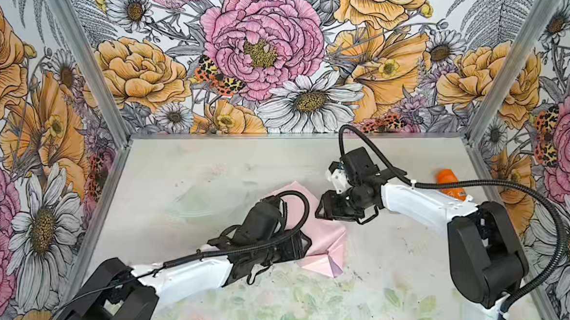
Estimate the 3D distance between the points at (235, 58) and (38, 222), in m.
0.653
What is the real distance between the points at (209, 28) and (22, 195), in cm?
60.4
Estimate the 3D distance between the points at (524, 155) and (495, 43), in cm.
32.6
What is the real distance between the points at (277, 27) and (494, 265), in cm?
77.4
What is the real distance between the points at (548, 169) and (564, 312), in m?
0.348
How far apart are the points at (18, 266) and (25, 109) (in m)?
0.340
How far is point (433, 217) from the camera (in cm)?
59.8
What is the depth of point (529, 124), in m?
1.016
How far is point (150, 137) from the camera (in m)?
1.297
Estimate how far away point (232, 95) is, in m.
1.169
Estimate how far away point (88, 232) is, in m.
1.067
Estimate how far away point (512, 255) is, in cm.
53.7
